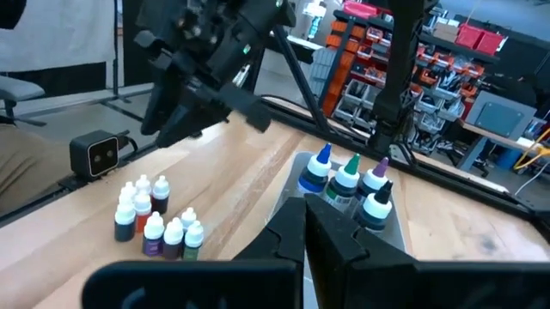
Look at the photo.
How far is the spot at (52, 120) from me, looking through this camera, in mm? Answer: From the viewpoint of this photo, the spot at (52, 120) is 1860 millimeters away.
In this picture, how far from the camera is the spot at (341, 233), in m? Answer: Relative to the camera, the spot at (341, 233) sits at a depth of 0.071 meters.
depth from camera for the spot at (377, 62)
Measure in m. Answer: The spot at (377, 62) lies at roughly 2.162 meters from the camera.
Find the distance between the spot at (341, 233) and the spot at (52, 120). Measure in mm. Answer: The vector from the spot at (341, 233) to the spot at (52, 120) has a length of 2369 millimeters.
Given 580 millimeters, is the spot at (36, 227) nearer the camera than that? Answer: yes
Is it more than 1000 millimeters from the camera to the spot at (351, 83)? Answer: yes
